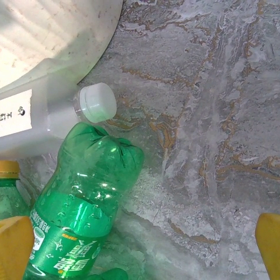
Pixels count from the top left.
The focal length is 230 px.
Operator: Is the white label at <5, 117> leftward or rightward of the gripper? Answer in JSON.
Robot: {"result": "left"}
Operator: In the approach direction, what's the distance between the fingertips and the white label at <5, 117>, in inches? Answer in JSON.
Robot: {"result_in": 4.3}
